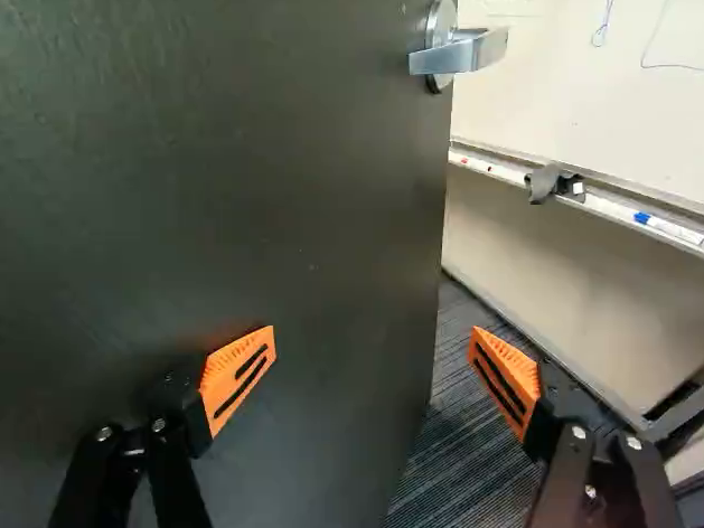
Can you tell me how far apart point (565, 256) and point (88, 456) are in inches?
43.76

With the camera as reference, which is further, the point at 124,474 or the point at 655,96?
the point at 655,96

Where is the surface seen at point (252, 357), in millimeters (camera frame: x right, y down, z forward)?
(-62, 58, 166)

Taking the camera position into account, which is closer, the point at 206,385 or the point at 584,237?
the point at 206,385

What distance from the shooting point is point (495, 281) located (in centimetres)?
118.0

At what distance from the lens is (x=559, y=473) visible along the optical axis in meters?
0.081

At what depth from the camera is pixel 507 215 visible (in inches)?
40.38

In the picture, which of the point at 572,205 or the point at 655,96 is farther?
the point at 572,205

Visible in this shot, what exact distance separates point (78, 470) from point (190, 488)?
4.1cm

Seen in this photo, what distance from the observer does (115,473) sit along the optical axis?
97 mm

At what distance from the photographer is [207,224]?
19.6 centimetres

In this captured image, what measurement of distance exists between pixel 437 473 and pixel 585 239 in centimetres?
84.1

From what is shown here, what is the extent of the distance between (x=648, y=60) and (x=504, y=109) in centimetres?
33.2

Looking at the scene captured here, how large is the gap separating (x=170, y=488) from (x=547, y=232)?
43.40 inches

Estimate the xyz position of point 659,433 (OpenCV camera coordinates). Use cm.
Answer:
(85.0, 46.7, 64.3)

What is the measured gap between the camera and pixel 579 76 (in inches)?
22.18

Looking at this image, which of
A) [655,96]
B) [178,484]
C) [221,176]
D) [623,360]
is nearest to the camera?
[178,484]

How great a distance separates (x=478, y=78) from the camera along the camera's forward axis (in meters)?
0.802

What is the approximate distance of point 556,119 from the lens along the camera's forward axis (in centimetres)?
63.5

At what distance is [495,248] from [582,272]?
35.3cm

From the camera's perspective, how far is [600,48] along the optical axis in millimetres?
511

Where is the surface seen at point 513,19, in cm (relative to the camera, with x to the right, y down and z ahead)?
(40.1, -60.9, 65.1)

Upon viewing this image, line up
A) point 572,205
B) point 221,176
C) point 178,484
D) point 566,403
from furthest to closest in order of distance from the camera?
point 572,205, point 221,176, point 566,403, point 178,484
